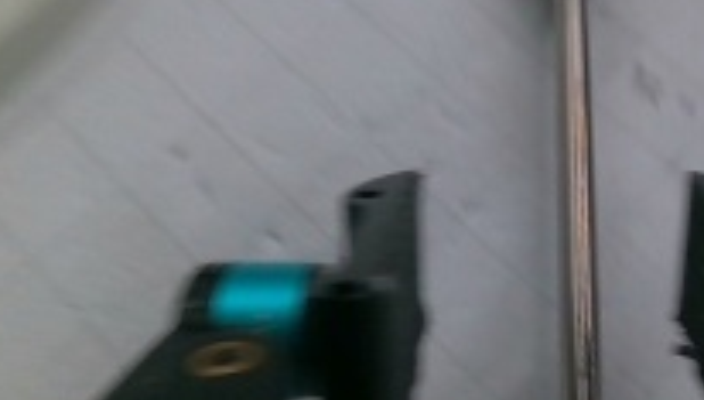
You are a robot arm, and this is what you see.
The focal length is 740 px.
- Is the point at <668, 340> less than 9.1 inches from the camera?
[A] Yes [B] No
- A
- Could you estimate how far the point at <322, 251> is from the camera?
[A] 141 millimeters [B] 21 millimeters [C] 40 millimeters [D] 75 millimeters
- A
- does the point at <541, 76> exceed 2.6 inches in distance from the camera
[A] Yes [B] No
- A
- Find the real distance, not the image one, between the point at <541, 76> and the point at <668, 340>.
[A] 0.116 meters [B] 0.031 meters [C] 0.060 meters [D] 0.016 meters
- C
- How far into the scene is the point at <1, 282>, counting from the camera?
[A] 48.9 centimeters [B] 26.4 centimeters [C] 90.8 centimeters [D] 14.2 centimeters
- D
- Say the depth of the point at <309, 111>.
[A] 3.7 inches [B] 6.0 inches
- B
